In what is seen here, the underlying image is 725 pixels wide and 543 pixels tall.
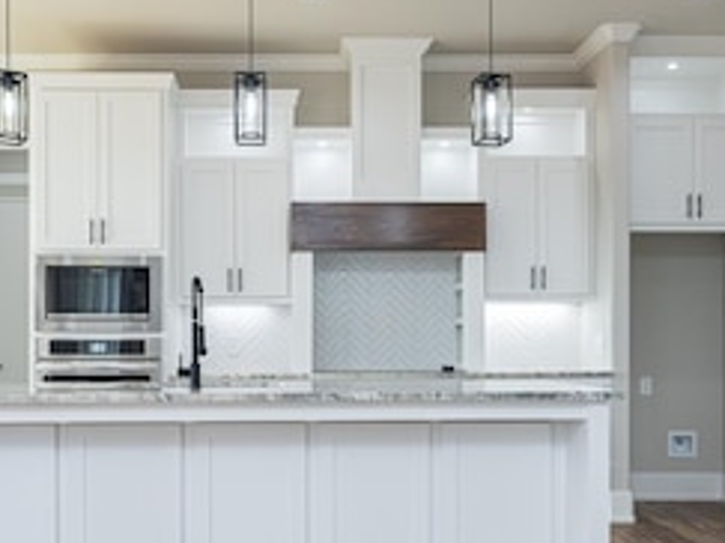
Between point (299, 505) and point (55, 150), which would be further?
point (55, 150)

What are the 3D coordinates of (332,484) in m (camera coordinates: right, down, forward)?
(-0.12, 0.87, 3.32)

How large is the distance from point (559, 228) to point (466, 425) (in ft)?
8.28

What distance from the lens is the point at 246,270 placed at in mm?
5492

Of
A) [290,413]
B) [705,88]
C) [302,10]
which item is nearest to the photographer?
[290,413]

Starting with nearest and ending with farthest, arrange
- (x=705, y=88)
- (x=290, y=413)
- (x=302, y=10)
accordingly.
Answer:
(x=290, y=413)
(x=302, y=10)
(x=705, y=88)

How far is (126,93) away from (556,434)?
11.3 feet

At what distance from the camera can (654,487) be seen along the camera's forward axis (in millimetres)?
5812

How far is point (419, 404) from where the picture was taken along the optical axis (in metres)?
3.16

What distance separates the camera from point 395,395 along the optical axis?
10.2 ft

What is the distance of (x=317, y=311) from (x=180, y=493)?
8.27ft

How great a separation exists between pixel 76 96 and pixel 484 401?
350cm

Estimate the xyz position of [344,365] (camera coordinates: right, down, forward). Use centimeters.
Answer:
(-13, 65, 565)

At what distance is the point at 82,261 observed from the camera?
16.9 ft

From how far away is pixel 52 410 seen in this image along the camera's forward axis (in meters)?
3.04

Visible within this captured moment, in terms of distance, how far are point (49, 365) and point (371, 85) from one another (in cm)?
268

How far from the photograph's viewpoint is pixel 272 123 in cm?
559

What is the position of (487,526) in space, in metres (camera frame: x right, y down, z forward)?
(0.51, 1.05, 3.38)

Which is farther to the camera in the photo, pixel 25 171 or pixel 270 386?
pixel 25 171

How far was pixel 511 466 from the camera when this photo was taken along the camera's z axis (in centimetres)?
339

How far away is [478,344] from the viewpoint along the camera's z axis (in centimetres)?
541

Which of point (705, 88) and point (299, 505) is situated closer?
point (299, 505)

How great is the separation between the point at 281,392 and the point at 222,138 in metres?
3.05
